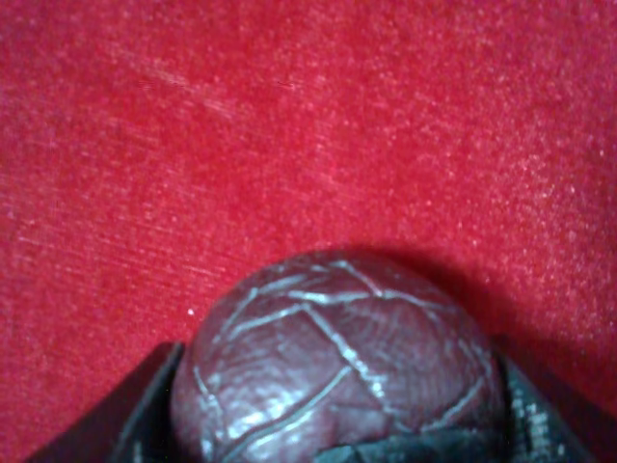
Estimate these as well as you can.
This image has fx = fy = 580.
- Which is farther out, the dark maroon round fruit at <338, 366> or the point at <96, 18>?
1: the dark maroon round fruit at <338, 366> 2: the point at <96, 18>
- 2
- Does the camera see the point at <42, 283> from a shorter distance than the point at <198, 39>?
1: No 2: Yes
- 1
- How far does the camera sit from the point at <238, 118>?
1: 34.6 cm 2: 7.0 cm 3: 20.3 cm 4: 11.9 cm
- 4
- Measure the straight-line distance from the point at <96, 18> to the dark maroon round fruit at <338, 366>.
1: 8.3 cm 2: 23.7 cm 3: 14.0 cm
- 1
